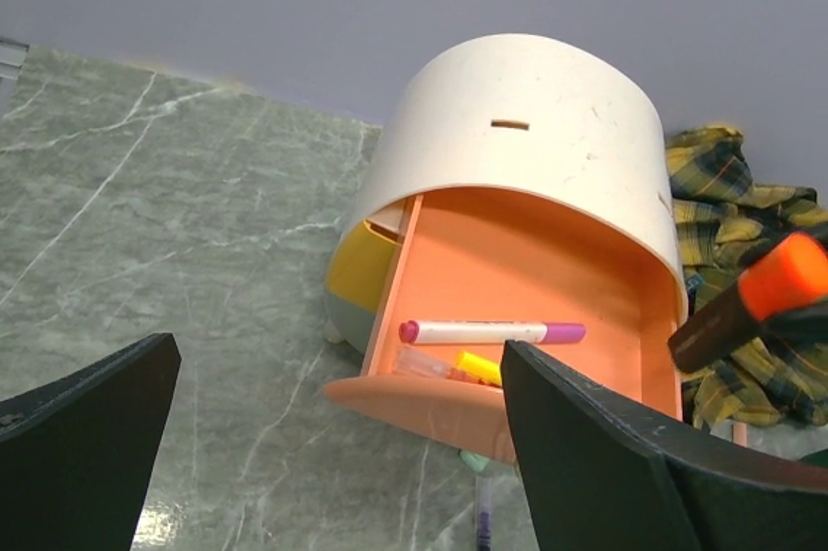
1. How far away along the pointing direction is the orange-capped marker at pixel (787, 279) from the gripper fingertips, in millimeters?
~64mm
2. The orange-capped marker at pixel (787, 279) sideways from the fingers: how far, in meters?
right 0.174m
